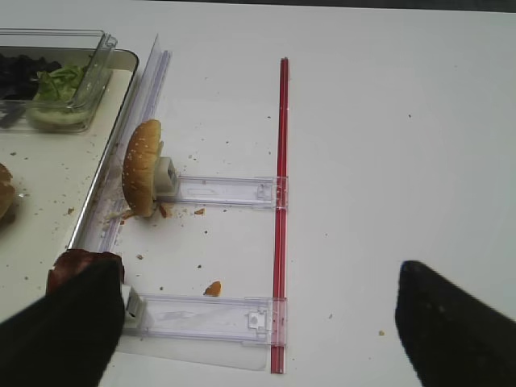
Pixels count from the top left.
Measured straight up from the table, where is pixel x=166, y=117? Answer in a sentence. Relative to the table, the height of pixel x=166, y=117 is 0.0cm.
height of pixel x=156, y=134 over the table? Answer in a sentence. Measured up from the table, pixel x=156, y=134 is at 7.9cm.
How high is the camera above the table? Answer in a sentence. The camera is 33.7cm above the table.
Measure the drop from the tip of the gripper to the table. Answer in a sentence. To bring its tips level with the table, the hand must descend 22.2cm.
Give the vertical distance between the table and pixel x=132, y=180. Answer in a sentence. Measured up from the table, pixel x=132, y=180 is at 6.2cm.
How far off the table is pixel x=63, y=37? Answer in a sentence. Measured up from the table, pixel x=63, y=37 is at 3.8cm.
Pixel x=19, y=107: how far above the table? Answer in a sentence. Pixel x=19, y=107 is 2.6cm above the table.
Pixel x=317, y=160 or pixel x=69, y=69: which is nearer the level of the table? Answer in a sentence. The one that's lower is pixel x=317, y=160.
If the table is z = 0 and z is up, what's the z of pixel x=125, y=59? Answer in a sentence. Measured up from the table, pixel x=125, y=59 is at 1.5cm.
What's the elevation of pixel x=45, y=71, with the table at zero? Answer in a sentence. Measured up from the table, pixel x=45, y=71 is at 2.7cm.
